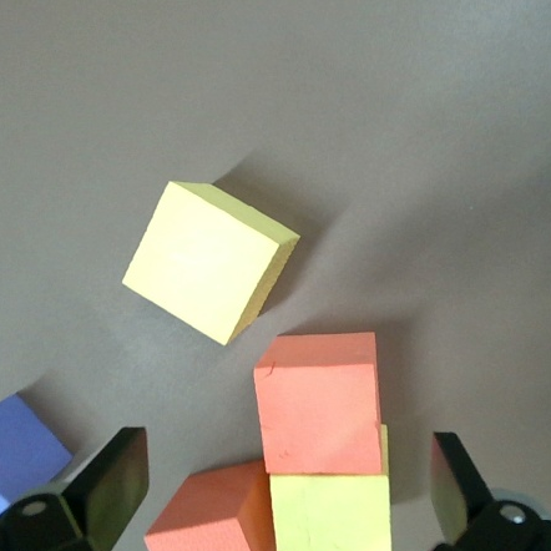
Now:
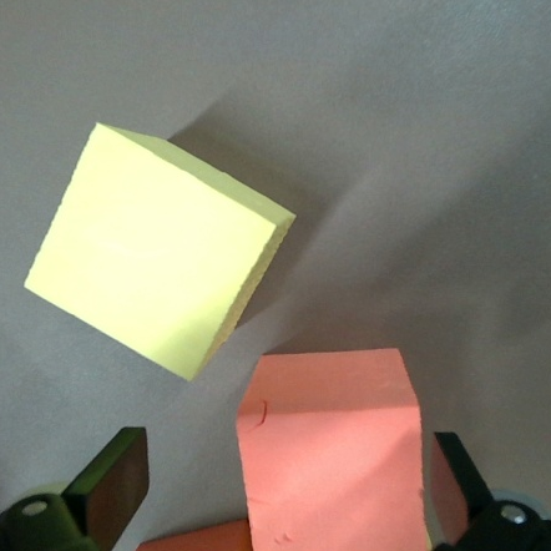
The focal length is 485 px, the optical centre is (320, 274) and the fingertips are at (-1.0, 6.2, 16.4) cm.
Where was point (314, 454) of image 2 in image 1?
[305, 396]
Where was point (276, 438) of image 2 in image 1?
[280, 384]
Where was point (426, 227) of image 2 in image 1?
[393, 244]
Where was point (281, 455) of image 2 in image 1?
[283, 396]
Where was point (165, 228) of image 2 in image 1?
[210, 247]
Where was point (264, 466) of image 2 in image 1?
[272, 404]
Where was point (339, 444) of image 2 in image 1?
[322, 389]
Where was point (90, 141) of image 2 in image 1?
[164, 193]
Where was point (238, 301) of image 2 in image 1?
[257, 294]
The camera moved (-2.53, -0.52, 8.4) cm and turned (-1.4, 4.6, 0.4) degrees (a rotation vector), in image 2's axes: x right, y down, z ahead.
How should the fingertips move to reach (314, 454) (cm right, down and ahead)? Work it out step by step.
In image 1: (305, 396)
Lens distortion: small
Corrected for the turn = (305, 396) rotated by (1.4, -4.6, -0.4) degrees = (267, 384)
Parallax in y = 384 - 454 = -70 px
Pixels from centre = 384 - 274 = 110 px
Depth = (focal length × move down - pixels from centre × move ahead) / parallax = (485 × (-0.52) - 110 × 8.4) / (-70) = (-252.2 - 924) / (-70) = -1176.2 / (-70) = 16.8 cm
Right of the camera = (x - centre x) × depth / focal length = (314 - 320) × 16.8 / 485 = -0.2 cm
Down from the camera = (y - centre y) × depth / focal length = (454 - 274) × 16.8 / 485 = 6.2 cm
From the fingertips = (right, down, depth) - fingertips = (-0.2, 6.2, 16.8) - (-1.0, 6.2, 16.4) = (0.8, 0.0, 0.4) cm
Between the fingers? yes
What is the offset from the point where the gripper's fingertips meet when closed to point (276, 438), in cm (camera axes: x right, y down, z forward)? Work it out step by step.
In image 1: (280, 384)
Lens distortion: small
Corrected for the turn = (280, 384) rotated by (1.4, -4.6, -0.4) degrees = (242, 373)
Parallax in y = 373 - 438 = -65 px
Pixels from centre = 373 - 274 = 99 px
Depth = (focal length × move down - pixels from centre × move ahead) / parallax = (485 × (-0.52) - 99 × 8.4) / (-65) = (-252.2 - 831.6) / (-65) = -1083.8 / (-65) = 16.7 cm
Right of the camera = (x - centre x) × depth / focal length = (276 - 320) × 16.7 / 485 = -1.5 cm
Down from the camera = (y - centre y) × depth / focal length = (438 - 274) × 16.7 / 485 = 5.6 cm
From the fingertips = (right, down, depth) - fingertips = (-1.5, 5.6, 16.7) - (-1.0, 6.2, 16.4) = (-0.5, -0.6, 0.3) cm
Between the fingers? yes
